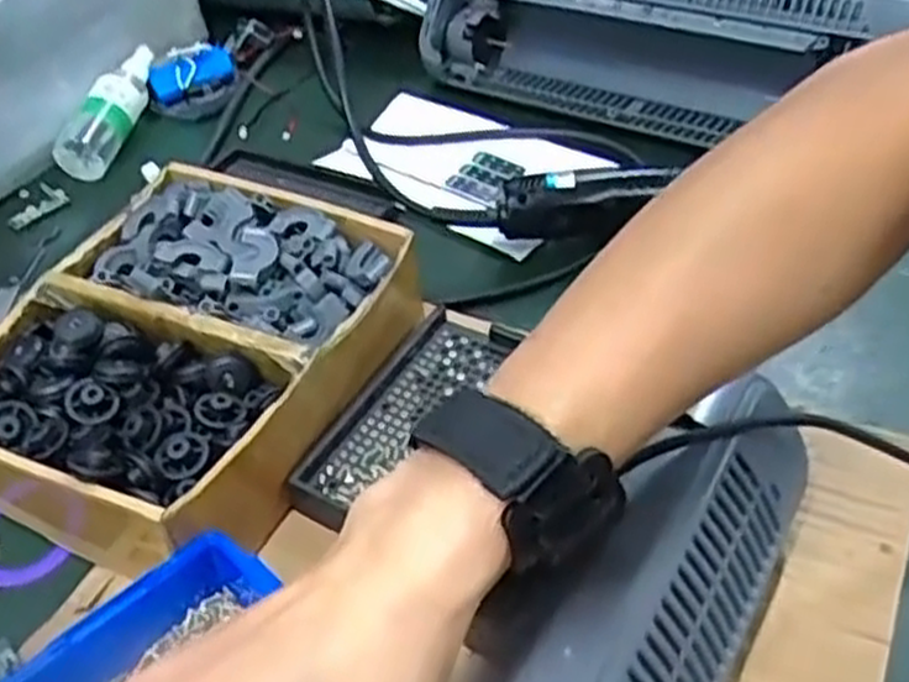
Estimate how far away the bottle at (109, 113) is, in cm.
72.9
